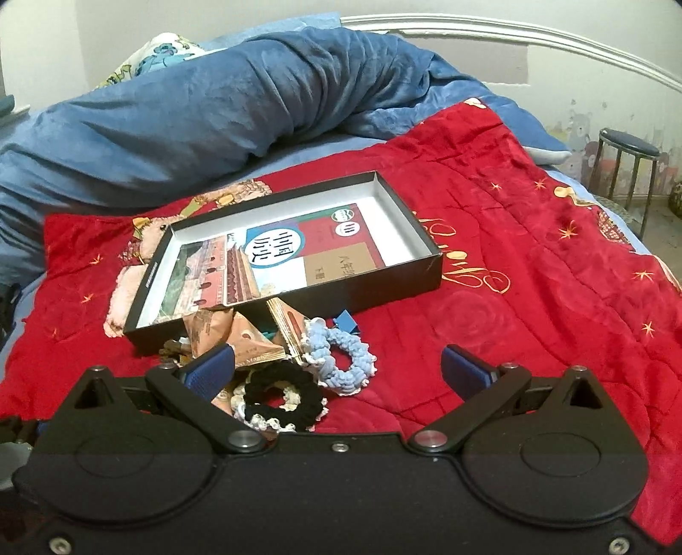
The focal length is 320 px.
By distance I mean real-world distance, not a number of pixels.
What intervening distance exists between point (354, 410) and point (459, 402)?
0.077 meters

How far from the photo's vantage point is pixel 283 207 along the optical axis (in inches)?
17.38

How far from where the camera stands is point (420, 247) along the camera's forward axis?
0.324m

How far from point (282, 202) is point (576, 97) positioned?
138.0 centimetres

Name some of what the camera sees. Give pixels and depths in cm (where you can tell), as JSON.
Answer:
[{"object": "black scrunchie", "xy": [281, 401], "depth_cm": 23.1}, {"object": "printed book", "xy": [273, 256], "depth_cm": 37.6}, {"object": "red blanket", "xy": [532, 256], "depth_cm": 30.9}, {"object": "rumpled blue duvet", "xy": [213, 107], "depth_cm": 51.7}, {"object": "blue binder clip", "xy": [347, 322], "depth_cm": 28.0}, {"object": "stool", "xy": [631, 142]}]

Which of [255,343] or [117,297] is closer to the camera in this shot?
[255,343]

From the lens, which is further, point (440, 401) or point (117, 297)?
point (117, 297)

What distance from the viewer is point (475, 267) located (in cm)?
31.1

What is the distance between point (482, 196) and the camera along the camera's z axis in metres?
0.405

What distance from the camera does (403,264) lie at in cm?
27.3

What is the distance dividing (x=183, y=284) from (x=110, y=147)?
0.388 meters

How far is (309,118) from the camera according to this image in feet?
2.193

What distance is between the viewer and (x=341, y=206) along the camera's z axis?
0.435 m

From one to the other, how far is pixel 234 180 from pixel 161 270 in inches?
13.16

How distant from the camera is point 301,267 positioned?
35.1 centimetres

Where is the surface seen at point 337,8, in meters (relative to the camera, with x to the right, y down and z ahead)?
(-0.007, -0.912, 0.836)

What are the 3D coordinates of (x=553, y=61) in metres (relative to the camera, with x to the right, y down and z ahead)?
(0.872, -0.851, 0.864)

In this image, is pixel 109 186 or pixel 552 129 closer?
pixel 109 186
